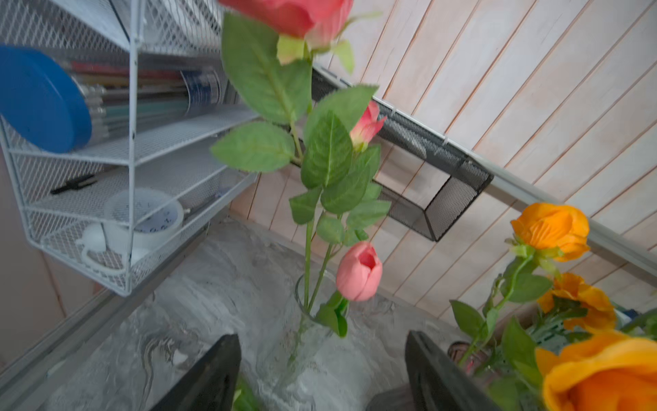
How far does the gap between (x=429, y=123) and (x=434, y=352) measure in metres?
0.464

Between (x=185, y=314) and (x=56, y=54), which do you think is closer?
(x=56, y=54)

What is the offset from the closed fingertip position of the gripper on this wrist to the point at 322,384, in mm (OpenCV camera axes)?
(0, 232, 303)

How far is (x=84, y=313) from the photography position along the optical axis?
35.6 centimetres

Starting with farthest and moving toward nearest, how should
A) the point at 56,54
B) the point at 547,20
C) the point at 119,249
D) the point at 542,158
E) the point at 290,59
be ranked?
1. the point at 542,158
2. the point at 547,20
3. the point at 119,249
4. the point at 56,54
5. the point at 290,59

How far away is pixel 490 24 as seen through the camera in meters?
0.370

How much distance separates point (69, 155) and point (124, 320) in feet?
0.928

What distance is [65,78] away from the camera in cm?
16.1

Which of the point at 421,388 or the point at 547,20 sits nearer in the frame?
the point at 421,388

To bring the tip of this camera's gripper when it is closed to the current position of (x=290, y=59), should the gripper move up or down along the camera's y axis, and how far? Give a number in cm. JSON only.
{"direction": "up", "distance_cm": 12.2}

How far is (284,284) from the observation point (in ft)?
1.691

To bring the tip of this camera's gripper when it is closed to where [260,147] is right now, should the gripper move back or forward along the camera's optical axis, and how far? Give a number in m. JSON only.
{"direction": "forward", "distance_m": 0.062}

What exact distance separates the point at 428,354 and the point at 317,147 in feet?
0.405

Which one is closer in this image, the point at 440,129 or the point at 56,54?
the point at 56,54

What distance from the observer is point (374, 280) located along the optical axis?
0.173 m

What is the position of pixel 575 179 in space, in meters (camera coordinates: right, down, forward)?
(0.491, -0.056, 0.445)

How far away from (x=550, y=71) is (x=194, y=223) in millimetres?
620

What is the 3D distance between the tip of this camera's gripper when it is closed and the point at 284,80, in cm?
13.0

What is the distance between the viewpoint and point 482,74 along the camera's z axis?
0.402 meters

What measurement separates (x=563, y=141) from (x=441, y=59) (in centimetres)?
26.9

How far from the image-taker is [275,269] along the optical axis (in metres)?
0.537

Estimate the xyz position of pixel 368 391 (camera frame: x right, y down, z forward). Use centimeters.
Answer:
(8.3, 31.0, 41.9)

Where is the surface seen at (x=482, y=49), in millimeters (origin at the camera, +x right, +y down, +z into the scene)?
(269, -253, 385)

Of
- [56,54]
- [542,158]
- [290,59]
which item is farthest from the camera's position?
[542,158]

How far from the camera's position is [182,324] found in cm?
38.0

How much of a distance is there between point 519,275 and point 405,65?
361mm

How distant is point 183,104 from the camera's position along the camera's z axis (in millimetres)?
274
